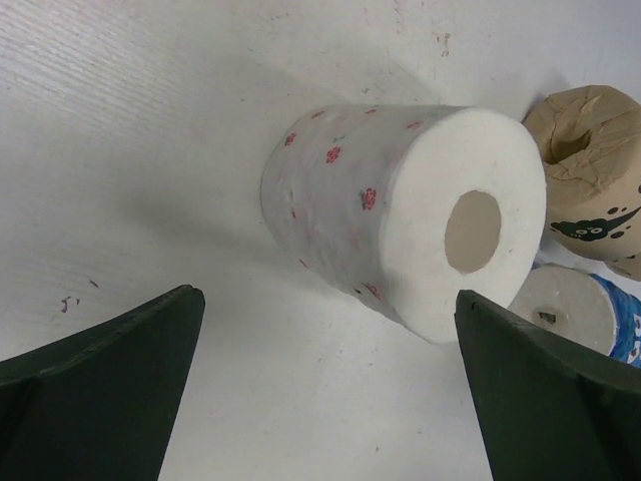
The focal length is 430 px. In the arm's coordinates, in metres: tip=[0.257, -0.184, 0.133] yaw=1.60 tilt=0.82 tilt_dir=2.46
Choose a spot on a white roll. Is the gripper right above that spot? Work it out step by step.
White roll: pixel (404, 185)
Going straight down, the gripper lands at: (210, 223)
Gap right in the picture: about 0.041 m
Gap up in the picture: about 0.033 m
Picture right, in the arm's axes = (cos(yaw), sin(yaw)) = (cos(1.60), sin(1.60)) = (-0.029, 1.000)
Picture up, in the arm's axes = (-sin(yaw), cos(yaw)) = (-1.000, -0.029)
Move = gap right * picture right + gap up * picture up = 0.041 * (-0.029, 1.000) + 0.033 * (-1.000, -0.029) = (-0.034, 0.040) m
New position = tip + move = (0.257, -0.184) + (-0.034, 0.040) = (0.223, -0.144) m
Distance to move = sqrt((-0.034)^2 + 0.040^2) = 0.052 m
Lined up (within 0.02 m)? 0.052 >= 0.02, so no
